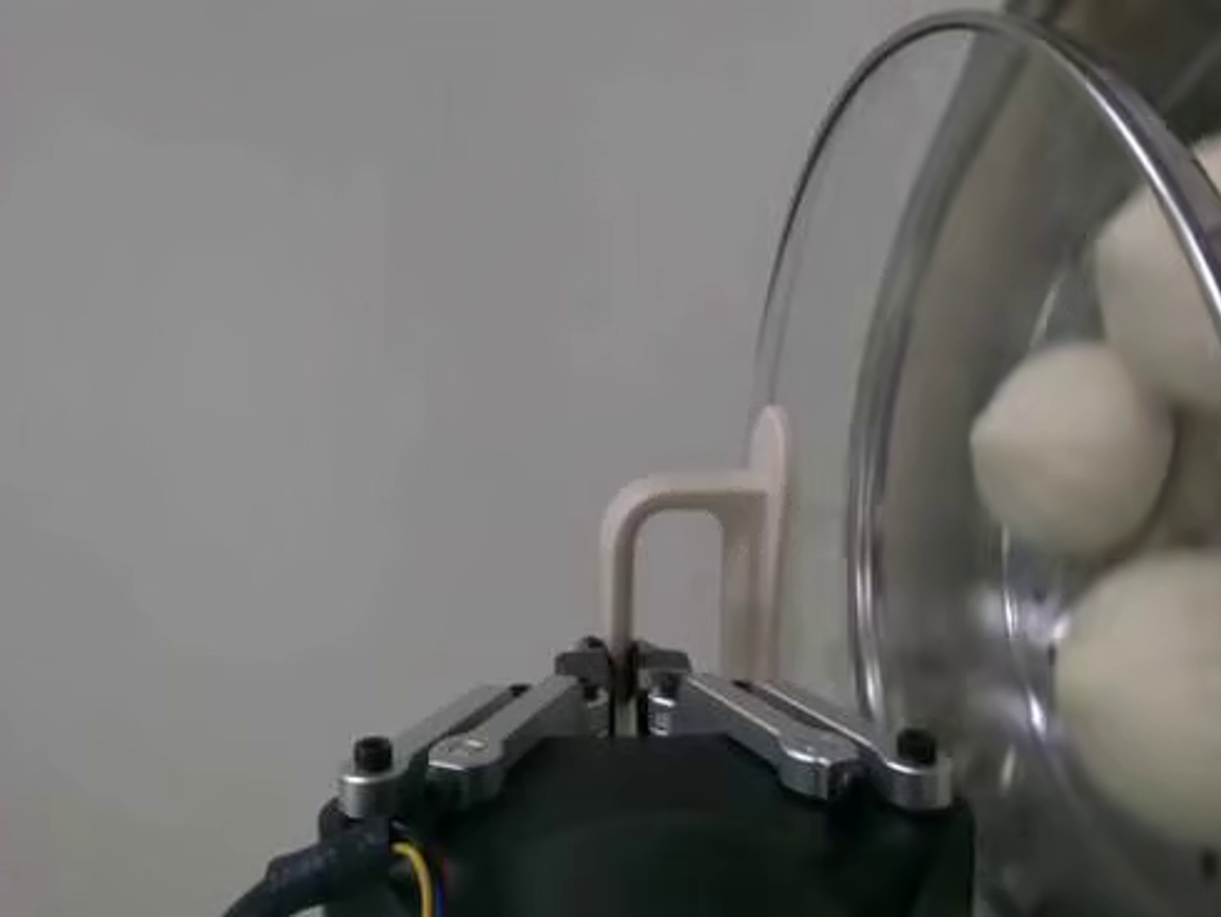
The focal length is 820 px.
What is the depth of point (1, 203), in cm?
50.8
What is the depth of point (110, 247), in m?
0.516
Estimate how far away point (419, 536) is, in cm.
54.2
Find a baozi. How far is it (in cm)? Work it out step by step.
Position in the image: (1067, 444)
Endpoints: (997, 393), (1152, 506)
Size in pixels = √((1152 − 997)² + (506 − 393)²) = 192 px
Real size ≈ 6.1 cm
Depth = focal length × real size ÷ size in pixels = 820 × 6.1 ÷ 192 = 26.1 cm
